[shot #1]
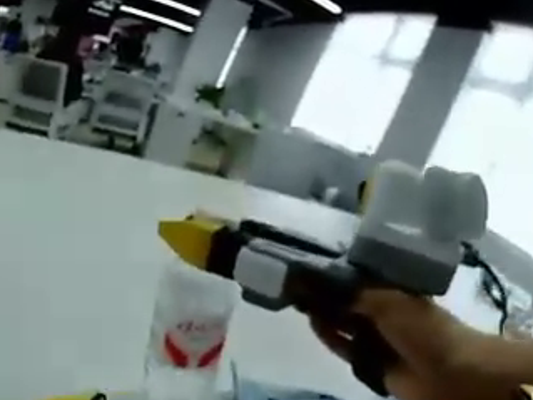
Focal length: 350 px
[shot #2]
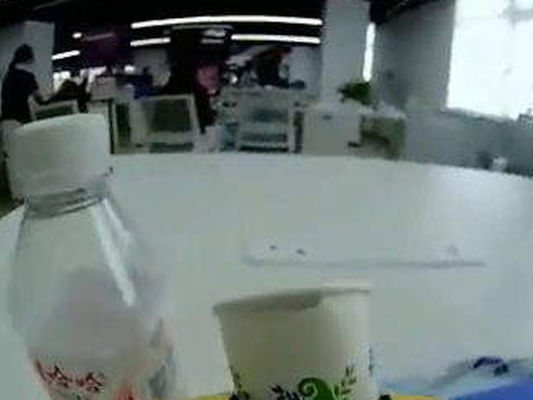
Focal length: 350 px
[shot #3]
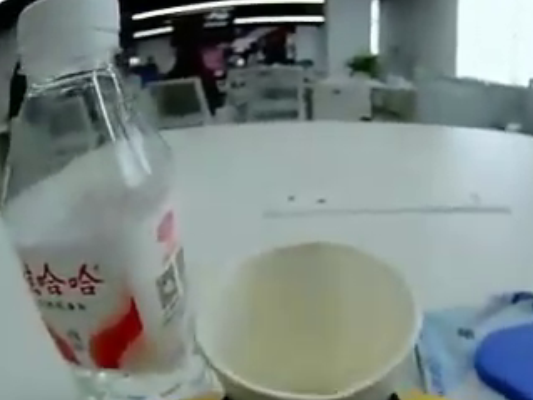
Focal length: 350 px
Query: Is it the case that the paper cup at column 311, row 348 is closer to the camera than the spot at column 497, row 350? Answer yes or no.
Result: yes
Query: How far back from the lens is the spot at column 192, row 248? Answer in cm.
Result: The estimated depth of the spot at column 192, row 248 from the camera is 31 cm.
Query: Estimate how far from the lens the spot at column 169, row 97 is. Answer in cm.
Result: The z-distance from the camera to the spot at column 169, row 97 is 243 cm.
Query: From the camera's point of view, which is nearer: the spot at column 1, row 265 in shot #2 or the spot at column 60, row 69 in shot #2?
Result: Looking at the spot at column 1, row 265 in shot #2 and the spot at column 60, row 69 in shot #2, the camera sits closer to the spot at column 1, row 265 in shot #2.
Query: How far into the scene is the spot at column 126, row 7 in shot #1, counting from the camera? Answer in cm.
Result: From the lens, the spot at column 126, row 7 in shot #1 is about 489 cm away.
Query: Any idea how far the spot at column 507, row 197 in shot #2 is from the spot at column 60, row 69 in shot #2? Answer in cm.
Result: Measured point to point, the spot at column 507, row 197 in shot #2 and the spot at column 60, row 69 in shot #2 are 607 cm apart.
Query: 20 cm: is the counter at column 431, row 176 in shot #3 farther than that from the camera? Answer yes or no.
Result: yes
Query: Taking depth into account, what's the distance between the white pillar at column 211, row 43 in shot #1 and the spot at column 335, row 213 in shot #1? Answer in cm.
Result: The distance of the white pillar at column 211, row 43 in shot #1 from the spot at column 335, row 213 in shot #1 is about 481 cm.
